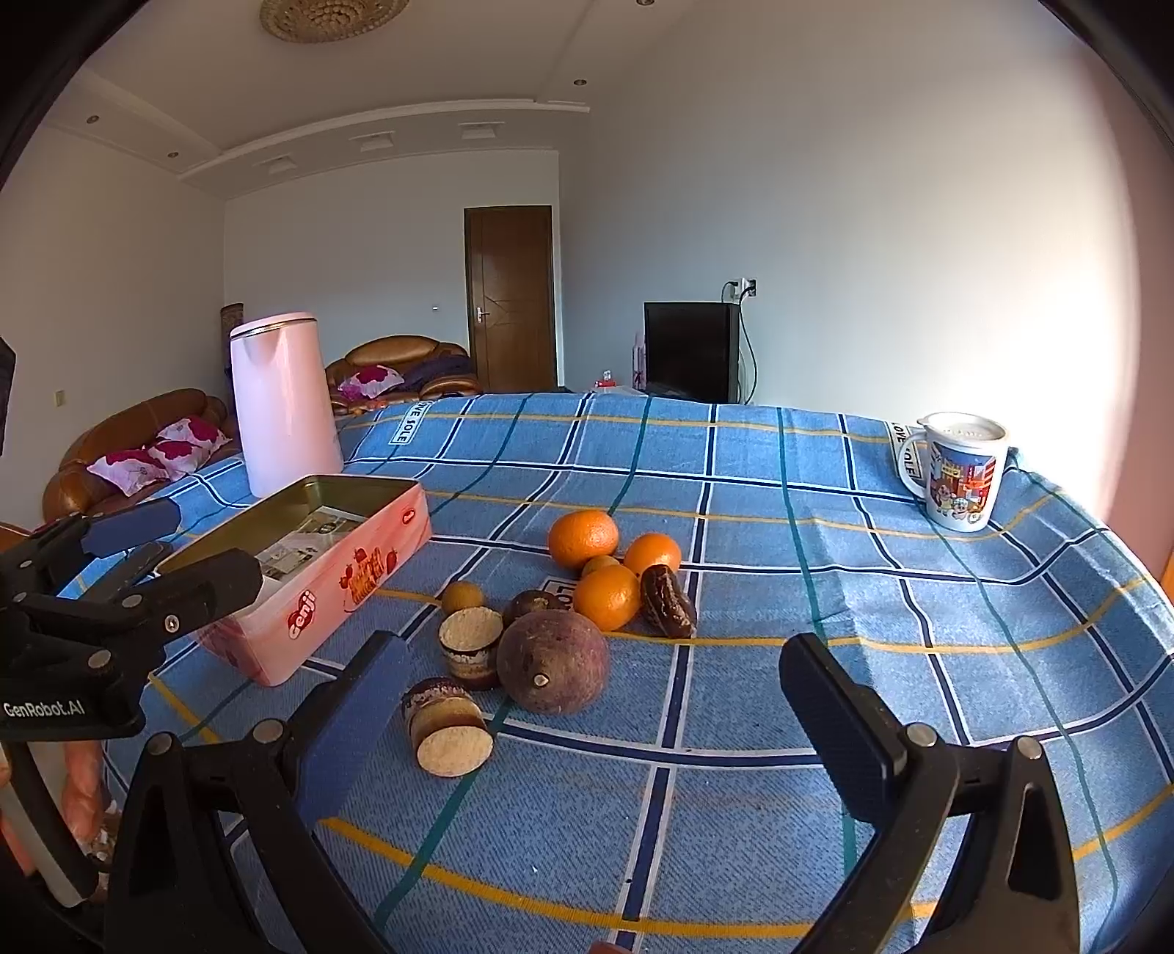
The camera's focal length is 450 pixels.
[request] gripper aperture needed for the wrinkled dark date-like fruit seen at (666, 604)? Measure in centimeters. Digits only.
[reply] 2.4
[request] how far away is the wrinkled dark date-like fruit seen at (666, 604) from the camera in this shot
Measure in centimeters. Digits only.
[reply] 22.8
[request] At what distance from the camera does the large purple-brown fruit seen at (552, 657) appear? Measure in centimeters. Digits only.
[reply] 17.6
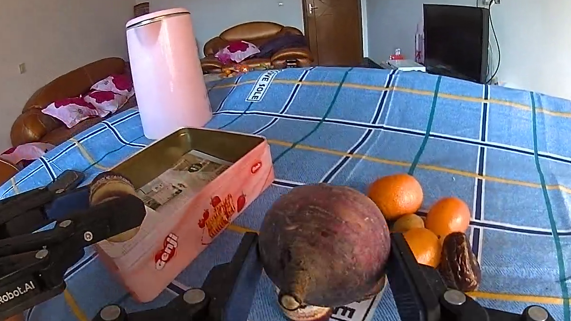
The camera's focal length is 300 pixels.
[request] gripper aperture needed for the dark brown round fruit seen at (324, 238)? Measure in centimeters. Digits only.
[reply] 4.7
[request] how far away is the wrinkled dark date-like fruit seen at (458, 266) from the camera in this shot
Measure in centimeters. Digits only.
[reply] 16.5
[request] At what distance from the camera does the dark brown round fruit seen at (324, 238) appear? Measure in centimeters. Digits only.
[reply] 9.3
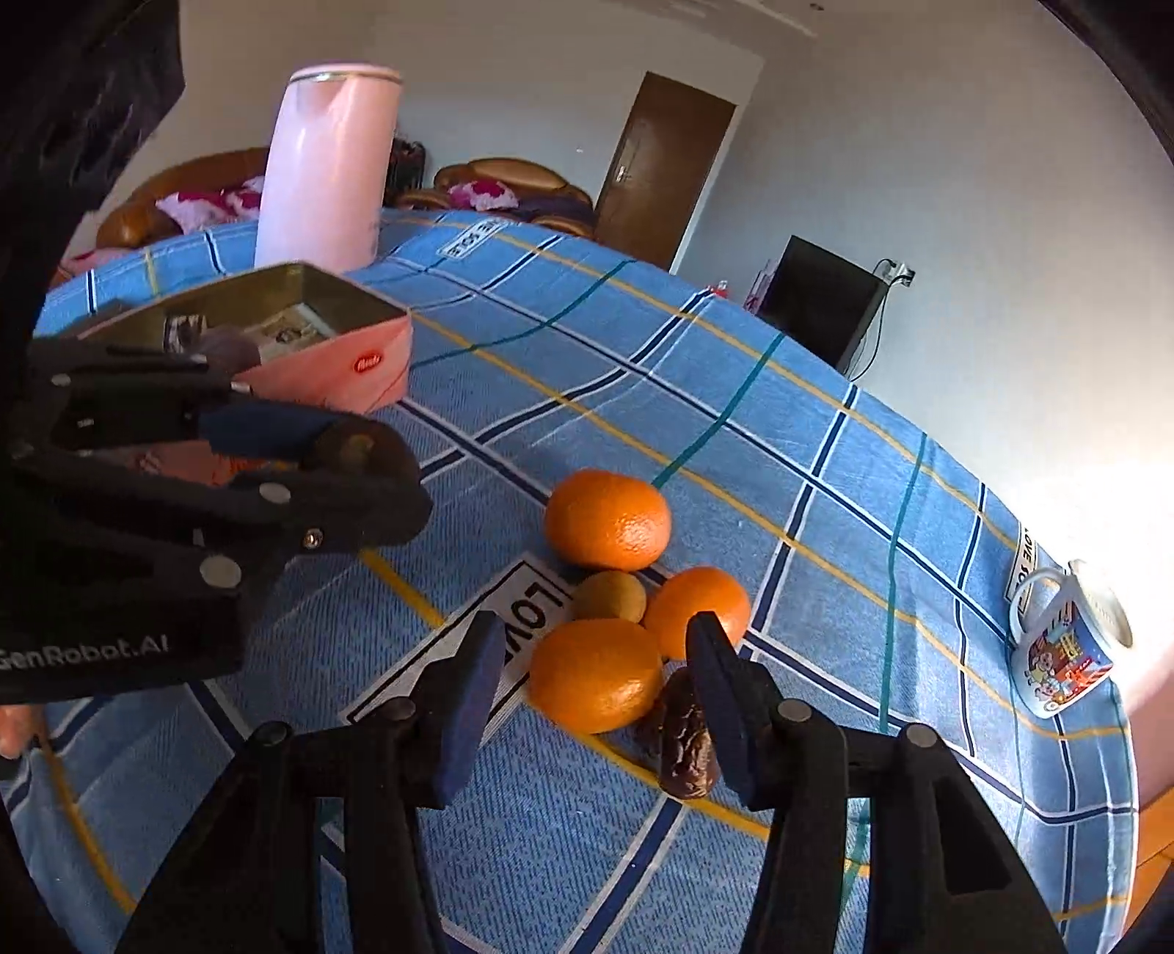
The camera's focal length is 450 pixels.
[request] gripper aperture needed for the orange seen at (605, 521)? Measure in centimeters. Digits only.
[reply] 4.6
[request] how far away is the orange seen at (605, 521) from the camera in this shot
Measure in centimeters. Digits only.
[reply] 15.6
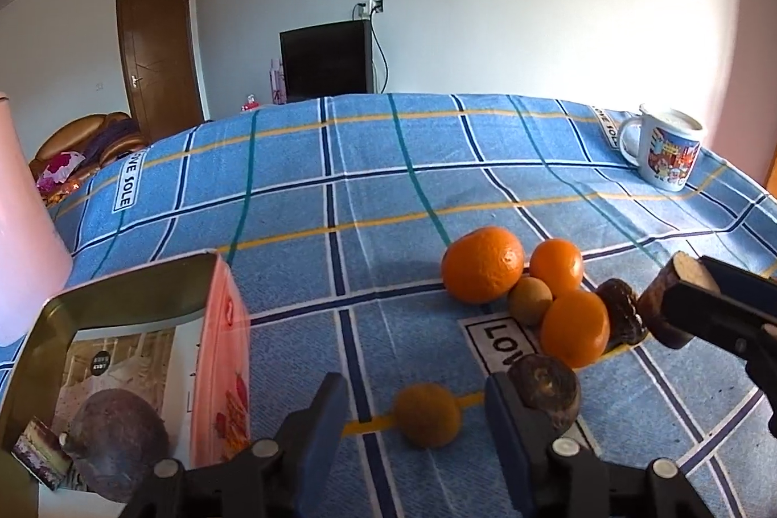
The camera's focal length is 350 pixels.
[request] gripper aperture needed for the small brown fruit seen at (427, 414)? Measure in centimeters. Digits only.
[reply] 2.6
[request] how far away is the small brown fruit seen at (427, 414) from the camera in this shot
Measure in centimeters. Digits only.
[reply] 12.7
